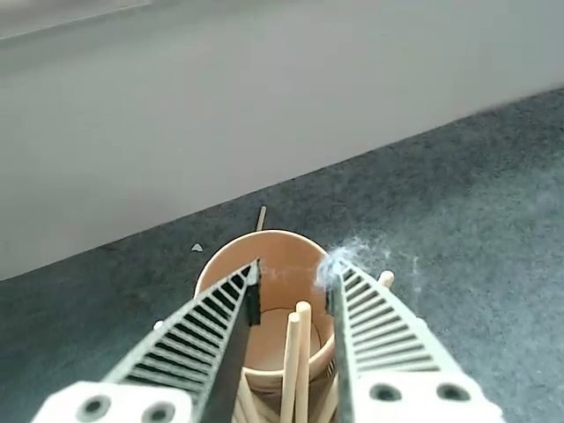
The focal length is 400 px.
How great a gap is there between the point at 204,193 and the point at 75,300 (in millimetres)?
168

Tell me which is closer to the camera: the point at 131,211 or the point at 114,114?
the point at 114,114

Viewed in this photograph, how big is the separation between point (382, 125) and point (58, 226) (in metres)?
0.369

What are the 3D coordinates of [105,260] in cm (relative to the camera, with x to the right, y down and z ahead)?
(-18.8, 5.2, 42.5)

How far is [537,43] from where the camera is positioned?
473mm

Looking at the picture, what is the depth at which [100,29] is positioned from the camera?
0.926ft

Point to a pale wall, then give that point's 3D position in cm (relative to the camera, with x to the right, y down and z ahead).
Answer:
(264, 106), at (-1.6, -10.3, 38.8)

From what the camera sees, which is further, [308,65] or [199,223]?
[199,223]

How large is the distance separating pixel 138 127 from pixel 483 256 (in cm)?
35.2

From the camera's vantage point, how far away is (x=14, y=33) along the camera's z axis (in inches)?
10.23

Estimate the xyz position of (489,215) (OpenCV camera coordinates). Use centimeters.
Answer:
(22.3, 0.4, 43.0)

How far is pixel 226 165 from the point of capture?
1.392ft

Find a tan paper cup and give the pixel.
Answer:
(273, 304)

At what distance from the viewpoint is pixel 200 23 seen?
30.6 centimetres

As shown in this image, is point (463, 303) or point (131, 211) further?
point (131, 211)

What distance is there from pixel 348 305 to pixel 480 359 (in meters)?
0.293

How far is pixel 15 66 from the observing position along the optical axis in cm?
28.0

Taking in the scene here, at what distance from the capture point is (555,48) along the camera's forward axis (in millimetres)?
491

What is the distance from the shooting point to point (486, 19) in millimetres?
415
